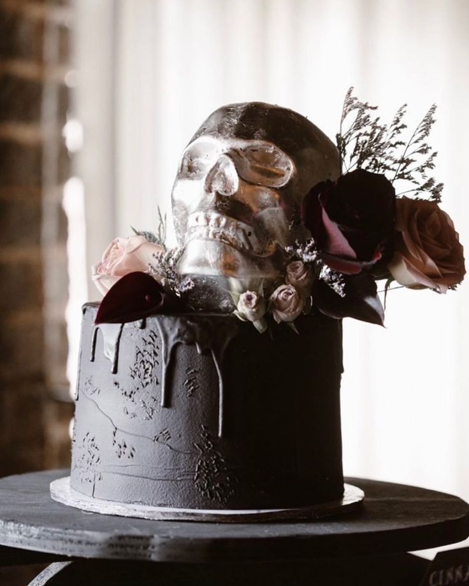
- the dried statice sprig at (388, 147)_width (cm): 7.9
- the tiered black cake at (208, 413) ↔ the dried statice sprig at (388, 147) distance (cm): 20.7
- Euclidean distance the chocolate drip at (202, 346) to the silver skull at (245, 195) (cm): 10.1
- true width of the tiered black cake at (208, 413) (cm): 16.2
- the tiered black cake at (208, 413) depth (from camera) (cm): 89.4
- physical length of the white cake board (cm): 18.6
